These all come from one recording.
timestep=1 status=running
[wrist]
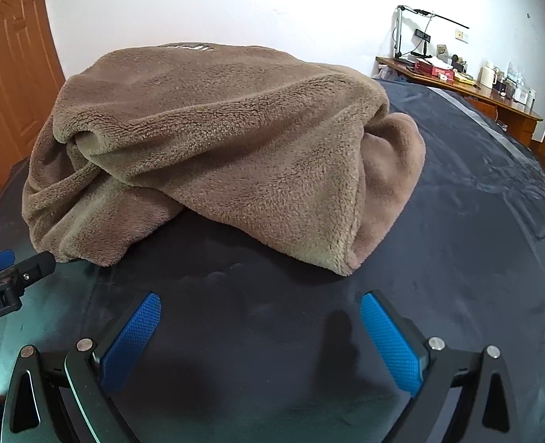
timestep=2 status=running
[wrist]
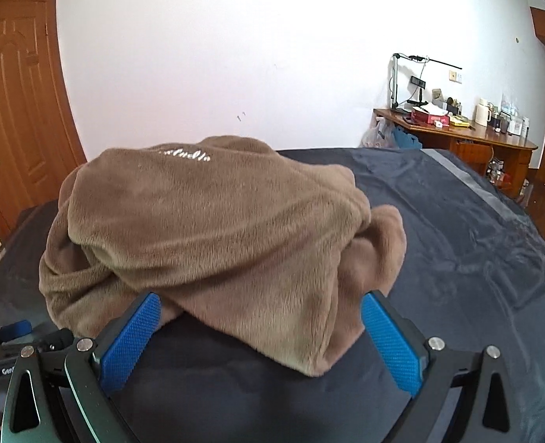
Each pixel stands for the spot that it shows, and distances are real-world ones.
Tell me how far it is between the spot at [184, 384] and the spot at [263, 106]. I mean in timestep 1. 160 millimeters
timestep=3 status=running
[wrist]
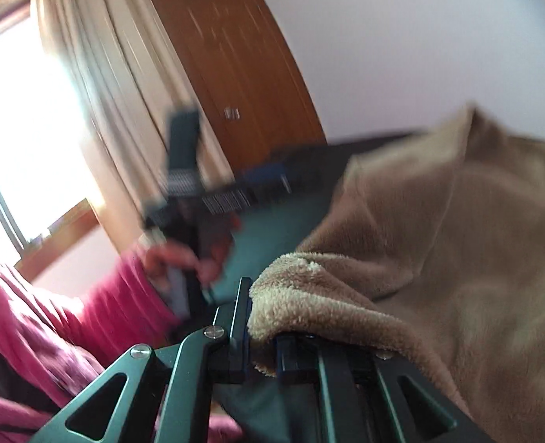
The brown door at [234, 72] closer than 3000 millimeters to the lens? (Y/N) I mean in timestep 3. Y
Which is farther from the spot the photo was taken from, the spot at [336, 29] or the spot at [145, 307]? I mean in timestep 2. the spot at [336, 29]
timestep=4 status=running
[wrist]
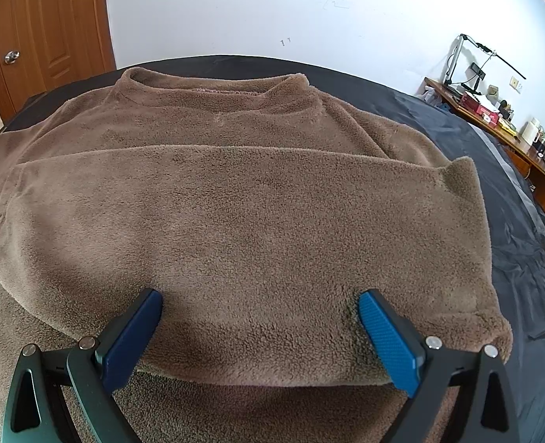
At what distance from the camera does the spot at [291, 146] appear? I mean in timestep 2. 1690 millimeters
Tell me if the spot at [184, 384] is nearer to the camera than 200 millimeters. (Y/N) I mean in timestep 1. Y
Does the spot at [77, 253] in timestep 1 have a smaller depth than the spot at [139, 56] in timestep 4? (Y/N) Y
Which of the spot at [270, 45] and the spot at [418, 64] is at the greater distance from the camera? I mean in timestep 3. the spot at [270, 45]
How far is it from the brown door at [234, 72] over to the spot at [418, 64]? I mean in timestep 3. 1296 millimeters
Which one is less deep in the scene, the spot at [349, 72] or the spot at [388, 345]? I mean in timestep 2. the spot at [388, 345]
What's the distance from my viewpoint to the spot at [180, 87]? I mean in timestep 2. 1370 millimeters
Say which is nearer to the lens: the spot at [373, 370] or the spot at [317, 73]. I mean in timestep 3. the spot at [373, 370]
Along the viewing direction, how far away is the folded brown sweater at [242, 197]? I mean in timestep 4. 135 millimeters
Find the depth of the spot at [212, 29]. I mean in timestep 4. 1123 millimeters
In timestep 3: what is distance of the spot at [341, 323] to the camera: 74 millimeters
